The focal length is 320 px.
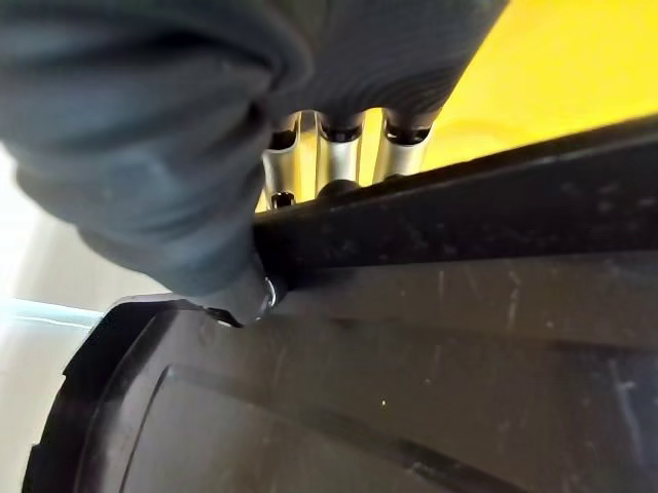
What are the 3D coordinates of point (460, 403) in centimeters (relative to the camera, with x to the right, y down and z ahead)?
(3.2, 3.0, 7.0)

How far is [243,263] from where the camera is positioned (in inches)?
3.38

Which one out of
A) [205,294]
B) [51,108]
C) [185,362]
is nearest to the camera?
[51,108]

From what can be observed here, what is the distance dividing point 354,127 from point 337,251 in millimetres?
42

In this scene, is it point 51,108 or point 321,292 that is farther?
point 321,292

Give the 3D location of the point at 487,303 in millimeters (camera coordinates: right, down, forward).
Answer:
(39, 9, 73)

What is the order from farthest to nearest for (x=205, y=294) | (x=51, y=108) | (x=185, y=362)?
(x=185, y=362) > (x=205, y=294) > (x=51, y=108)

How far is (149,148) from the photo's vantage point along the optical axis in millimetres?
51

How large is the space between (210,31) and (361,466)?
0.300 feet

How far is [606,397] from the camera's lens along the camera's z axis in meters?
0.057

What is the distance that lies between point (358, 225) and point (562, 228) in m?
0.043

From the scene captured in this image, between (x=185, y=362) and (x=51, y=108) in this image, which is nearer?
(x=51, y=108)

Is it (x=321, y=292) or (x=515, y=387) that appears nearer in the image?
(x=515, y=387)

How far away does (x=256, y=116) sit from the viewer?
0.064 m

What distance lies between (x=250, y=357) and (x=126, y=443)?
3.26 inches

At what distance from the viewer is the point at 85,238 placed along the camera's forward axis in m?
0.069

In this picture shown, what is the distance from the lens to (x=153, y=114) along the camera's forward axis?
4.9 centimetres

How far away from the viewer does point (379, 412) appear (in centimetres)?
8.0

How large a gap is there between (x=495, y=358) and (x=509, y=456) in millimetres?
18

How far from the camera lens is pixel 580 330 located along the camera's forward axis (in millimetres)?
62

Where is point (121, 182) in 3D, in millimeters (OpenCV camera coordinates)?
(-32, -13, 55)

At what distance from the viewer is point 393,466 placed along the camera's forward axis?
0.241ft
